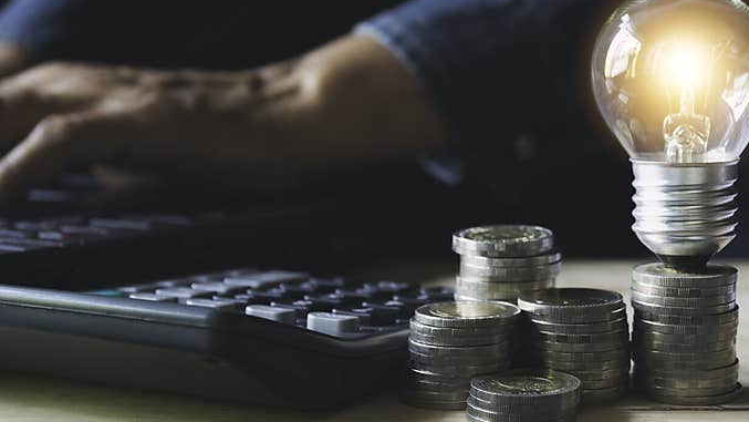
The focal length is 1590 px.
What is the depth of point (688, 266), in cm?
38.6
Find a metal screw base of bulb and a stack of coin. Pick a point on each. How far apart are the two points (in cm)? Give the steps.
Metal screw base of bulb: at (685, 209), depth ≈ 37.8 cm
Stack of coin: at (685, 333), depth ≈ 37.9 cm
Offset across the image ≈ 3.0 cm
Depth offset = 37.9 - 37.8 = 0.1 cm
Distance = √(offset across the image² + depth offset²) = √(3.0² + 0.1²) = 3.0 cm
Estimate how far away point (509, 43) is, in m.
0.609
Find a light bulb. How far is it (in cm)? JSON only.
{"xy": [683, 109], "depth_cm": 40.6}
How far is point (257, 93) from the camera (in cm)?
60.3
